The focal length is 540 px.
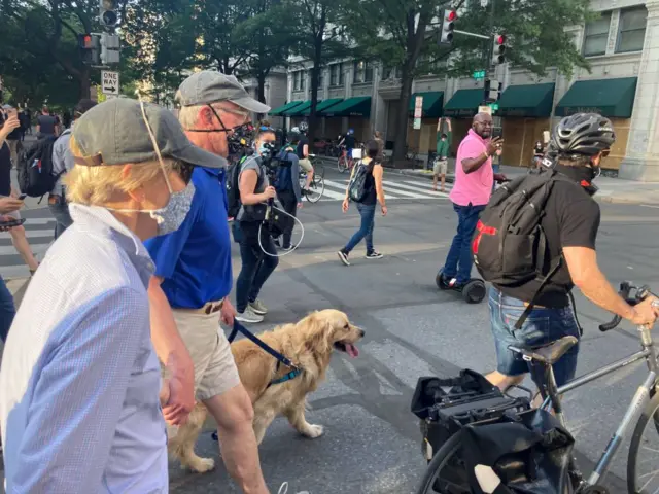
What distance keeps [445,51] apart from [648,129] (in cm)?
994

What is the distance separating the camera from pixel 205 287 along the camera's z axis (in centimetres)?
246

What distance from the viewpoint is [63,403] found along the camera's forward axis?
3.52 feet

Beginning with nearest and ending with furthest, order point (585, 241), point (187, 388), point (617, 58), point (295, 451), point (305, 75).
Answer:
1. point (187, 388)
2. point (585, 241)
3. point (295, 451)
4. point (617, 58)
5. point (305, 75)

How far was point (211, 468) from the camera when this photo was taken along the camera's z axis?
126 inches

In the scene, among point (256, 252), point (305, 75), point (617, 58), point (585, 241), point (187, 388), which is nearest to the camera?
point (187, 388)

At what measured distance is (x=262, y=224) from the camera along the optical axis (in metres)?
5.62

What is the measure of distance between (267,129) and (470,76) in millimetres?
22607

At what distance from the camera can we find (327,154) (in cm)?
3662

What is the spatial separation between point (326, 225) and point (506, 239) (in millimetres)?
8594

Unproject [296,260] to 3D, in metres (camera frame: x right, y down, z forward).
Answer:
(-0.51, 0.21, 8.20)

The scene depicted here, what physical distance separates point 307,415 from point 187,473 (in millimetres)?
953

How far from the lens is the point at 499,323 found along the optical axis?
3.01 metres

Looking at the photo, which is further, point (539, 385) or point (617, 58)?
point (617, 58)

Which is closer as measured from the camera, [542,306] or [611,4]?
[542,306]

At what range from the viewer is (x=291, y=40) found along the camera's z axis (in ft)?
114

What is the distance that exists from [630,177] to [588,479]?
24171mm

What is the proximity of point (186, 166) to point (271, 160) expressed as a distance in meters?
6.44

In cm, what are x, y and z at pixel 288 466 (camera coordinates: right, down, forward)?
(-25, 133, 327)

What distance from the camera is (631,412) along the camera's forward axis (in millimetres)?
2689

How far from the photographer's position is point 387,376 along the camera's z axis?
4457 millimetres

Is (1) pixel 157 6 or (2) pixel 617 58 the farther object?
(1) pixel 157 6

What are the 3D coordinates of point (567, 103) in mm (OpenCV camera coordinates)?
(11302, -6810, 25656)
